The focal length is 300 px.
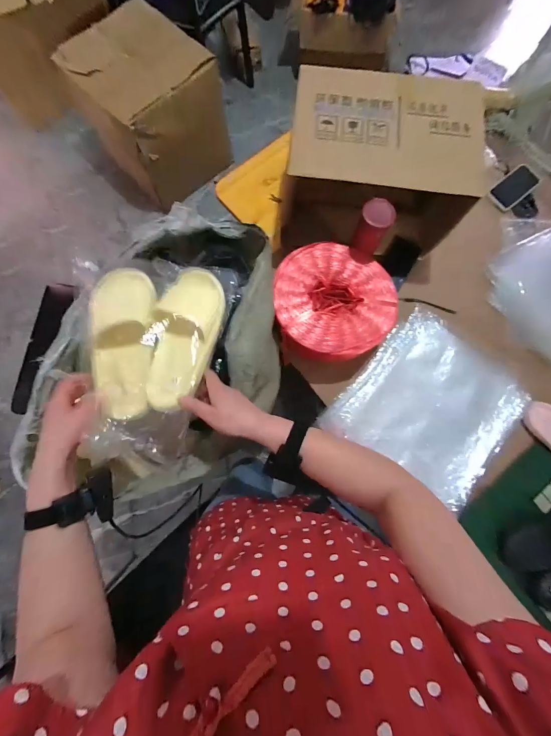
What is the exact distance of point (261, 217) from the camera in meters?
0.856

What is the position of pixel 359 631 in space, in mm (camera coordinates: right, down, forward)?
(60, 188, 217)

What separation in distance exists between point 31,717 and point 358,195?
0.872m

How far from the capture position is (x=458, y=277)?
0.886 m

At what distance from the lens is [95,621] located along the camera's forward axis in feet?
1.164

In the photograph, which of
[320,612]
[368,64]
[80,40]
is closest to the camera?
[320,612]

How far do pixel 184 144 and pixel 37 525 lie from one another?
155.5 cm

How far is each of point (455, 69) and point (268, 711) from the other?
1756 mm

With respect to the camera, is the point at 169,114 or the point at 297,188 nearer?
the point at 297,188

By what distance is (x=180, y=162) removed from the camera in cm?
137.7

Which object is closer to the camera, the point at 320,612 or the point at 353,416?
the point at 320,612

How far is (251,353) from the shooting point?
56.1 cm

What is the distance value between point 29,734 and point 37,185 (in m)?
2.497

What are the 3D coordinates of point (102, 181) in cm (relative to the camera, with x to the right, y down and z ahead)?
(-95.0, -102.6, 161.6)

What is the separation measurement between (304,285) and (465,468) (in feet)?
1.877

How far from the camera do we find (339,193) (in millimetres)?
699

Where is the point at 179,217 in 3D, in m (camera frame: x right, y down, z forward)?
(-0.227, -0.361, 0.701)

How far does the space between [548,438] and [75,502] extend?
1008 mm

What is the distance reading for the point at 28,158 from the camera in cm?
175.5

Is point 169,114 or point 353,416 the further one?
point 169,114

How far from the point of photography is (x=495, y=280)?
0.826 meters

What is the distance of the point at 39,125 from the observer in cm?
166.0

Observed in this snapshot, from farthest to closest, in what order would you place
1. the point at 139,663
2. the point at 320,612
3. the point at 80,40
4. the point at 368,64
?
the point at 368,64 → the point at 80,40 → the point at 320,612 → the point at 139,663
